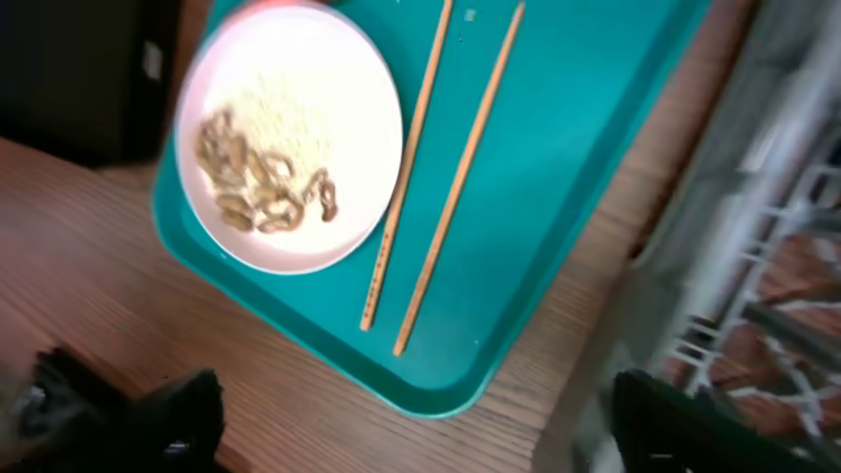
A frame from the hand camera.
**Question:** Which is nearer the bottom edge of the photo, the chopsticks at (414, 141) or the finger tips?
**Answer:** the finger tips

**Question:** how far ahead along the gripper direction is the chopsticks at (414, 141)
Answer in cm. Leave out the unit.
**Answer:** 21.2

